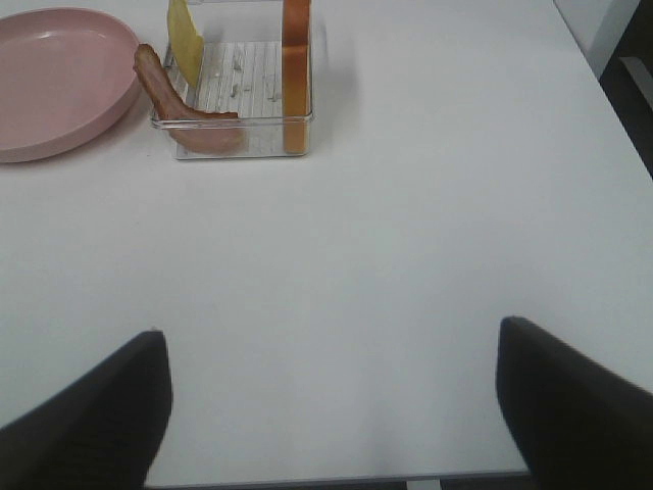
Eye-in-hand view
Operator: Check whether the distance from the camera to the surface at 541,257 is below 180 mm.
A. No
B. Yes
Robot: A
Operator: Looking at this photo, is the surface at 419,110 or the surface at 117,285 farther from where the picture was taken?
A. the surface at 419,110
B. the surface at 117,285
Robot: A
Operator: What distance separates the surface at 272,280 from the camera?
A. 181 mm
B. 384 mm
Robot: B
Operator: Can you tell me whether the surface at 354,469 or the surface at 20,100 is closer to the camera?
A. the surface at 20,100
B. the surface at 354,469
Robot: B
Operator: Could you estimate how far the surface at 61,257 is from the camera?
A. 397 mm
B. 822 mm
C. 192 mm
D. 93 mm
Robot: A
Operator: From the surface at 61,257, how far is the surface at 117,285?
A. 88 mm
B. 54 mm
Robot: B
